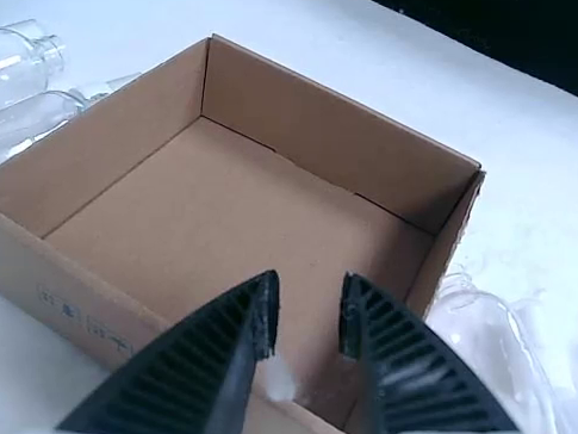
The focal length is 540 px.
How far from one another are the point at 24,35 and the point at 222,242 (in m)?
0.190

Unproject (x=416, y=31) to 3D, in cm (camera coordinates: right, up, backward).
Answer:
(10.5, 15.3, -43.8)

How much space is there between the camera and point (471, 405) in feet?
0.291

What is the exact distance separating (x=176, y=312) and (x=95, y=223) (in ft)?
0.193

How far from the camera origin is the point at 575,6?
0.480 metres

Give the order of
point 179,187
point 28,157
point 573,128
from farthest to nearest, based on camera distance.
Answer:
1. point 573,128
2. point 179,187
3. point 28,157

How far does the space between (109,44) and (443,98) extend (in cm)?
22.7

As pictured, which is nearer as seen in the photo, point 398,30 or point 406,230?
point 406,230

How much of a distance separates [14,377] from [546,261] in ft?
0.856

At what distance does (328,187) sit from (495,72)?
0.217 m

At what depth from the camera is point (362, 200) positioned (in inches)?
11.39

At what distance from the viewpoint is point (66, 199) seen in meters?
0.237

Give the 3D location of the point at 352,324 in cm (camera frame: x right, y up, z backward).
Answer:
(1.4, -2.4, -11.9)

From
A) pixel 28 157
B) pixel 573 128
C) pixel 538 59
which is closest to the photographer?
pixel 28 157

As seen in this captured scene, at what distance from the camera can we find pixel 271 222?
10.45 inches

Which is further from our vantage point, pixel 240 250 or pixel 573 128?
pixel 573 128

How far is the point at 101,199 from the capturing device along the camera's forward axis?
0.840ft

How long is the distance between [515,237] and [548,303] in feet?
0.142

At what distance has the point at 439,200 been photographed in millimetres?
261

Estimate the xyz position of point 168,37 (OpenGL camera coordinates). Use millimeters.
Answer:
(-79, 118, -357)

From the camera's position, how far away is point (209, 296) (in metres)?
0.233

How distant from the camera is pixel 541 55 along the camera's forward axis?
527 mm

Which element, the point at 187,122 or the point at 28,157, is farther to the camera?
the point at 187,122
